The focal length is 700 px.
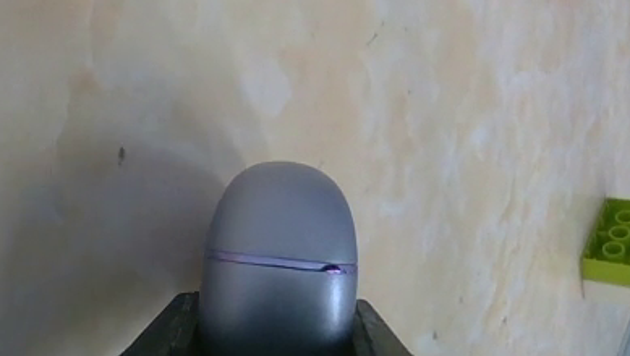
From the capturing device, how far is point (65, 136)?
13.0cm

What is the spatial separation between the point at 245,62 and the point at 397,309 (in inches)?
4.77

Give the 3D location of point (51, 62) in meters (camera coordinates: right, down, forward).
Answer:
(-0.048, -0.021, 0.126)

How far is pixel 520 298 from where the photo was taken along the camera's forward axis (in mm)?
370

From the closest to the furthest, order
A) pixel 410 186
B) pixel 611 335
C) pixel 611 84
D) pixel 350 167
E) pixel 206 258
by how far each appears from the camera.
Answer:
pixel 206 258 < pixel 350 167 < pixel 410 186 < pixel 611 84 < pixel 611 335

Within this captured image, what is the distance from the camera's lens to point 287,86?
18.5cm

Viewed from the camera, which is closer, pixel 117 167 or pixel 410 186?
pixel 117 167

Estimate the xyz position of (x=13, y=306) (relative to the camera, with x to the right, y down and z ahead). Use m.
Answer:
(-0.055, 0.024, 0.124)

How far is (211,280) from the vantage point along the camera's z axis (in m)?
0.113

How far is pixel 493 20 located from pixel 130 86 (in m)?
0.194

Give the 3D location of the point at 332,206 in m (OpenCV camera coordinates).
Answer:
(0.003, 0.005, 0.119)

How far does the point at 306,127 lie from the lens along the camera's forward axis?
0.195 m

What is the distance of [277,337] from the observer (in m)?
0.109

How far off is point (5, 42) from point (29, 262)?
0.040 meters

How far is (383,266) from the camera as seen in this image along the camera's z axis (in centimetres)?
24.0

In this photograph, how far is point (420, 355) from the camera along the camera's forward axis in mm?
274

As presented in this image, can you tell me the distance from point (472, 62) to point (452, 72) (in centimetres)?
1.9

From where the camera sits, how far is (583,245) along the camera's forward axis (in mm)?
464

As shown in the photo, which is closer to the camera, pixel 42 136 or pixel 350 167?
pixel 42 136

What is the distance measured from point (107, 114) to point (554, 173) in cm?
30.9

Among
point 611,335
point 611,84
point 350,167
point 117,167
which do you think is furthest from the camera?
point 611,335

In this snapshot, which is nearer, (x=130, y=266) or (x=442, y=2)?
(x=130, y=266)

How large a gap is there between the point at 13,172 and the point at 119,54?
33 mm
